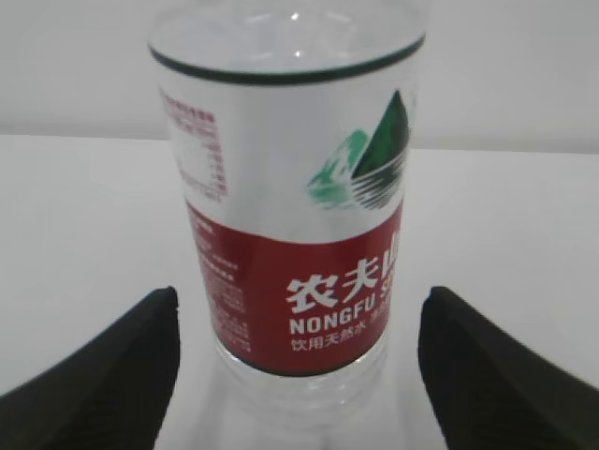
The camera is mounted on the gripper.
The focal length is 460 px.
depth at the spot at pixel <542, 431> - 0.07 m.
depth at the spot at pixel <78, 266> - 0.23 m.
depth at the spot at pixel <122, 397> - 0.08 m.
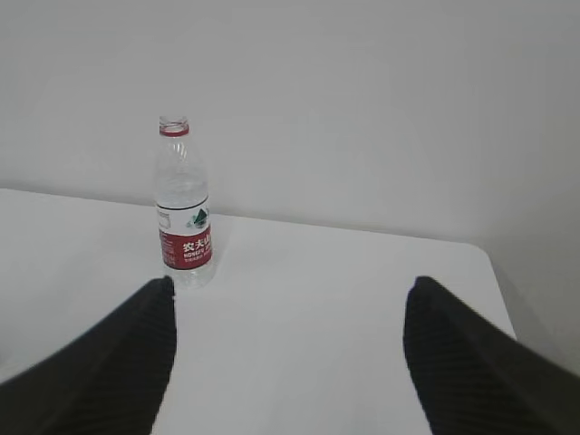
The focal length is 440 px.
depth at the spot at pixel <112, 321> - 0.09 m.
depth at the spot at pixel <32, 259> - 0.61 m.
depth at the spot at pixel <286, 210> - 0.72 m.
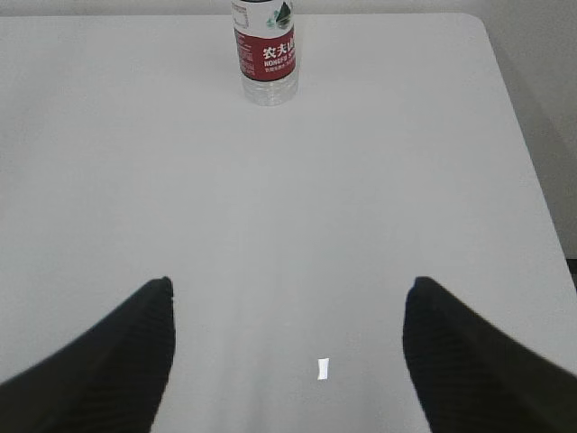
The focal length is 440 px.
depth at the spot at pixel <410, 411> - 0.30 m.
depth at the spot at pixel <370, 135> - 0.47 m.
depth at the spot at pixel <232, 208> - 0.41 m.
